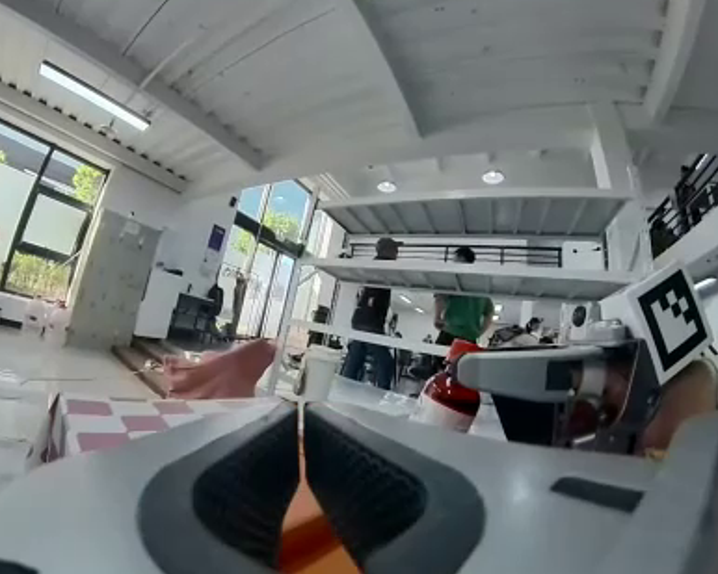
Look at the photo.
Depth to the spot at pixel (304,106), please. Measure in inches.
91 inches
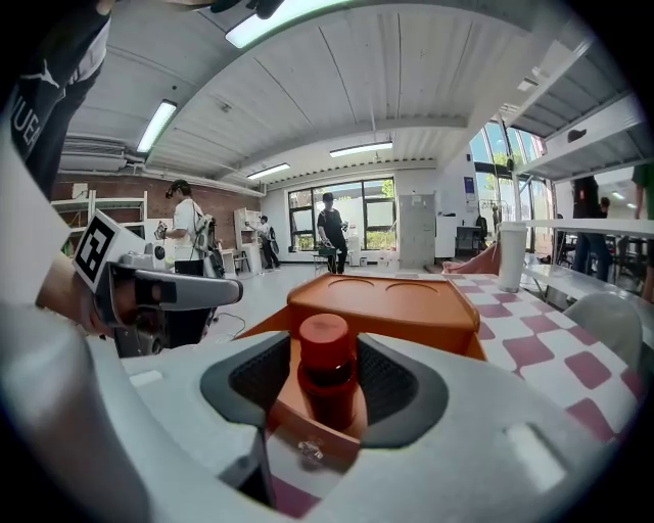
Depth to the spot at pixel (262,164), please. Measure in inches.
138 inches
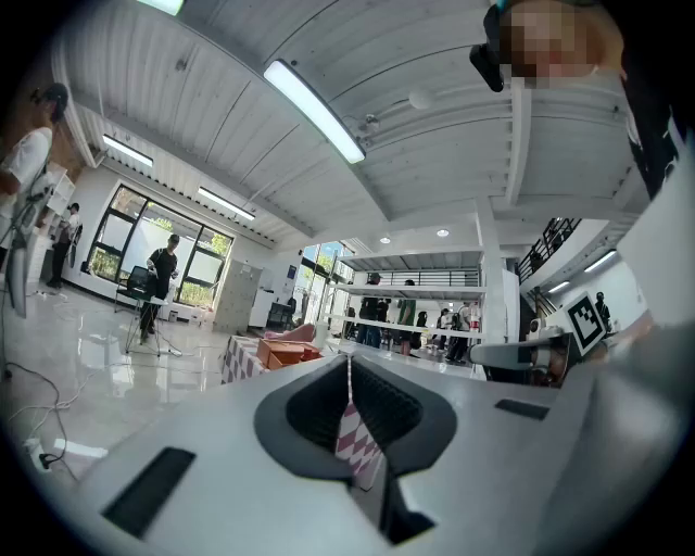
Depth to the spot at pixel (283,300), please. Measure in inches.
210 inches
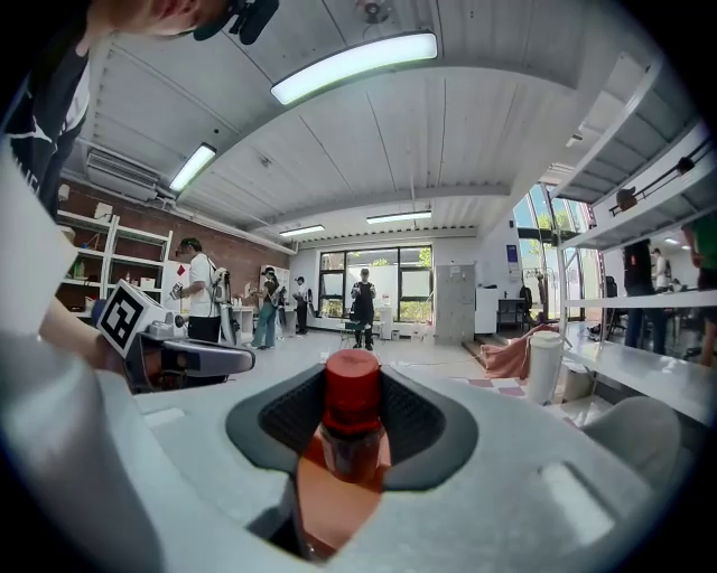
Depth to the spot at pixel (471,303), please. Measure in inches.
135 inches
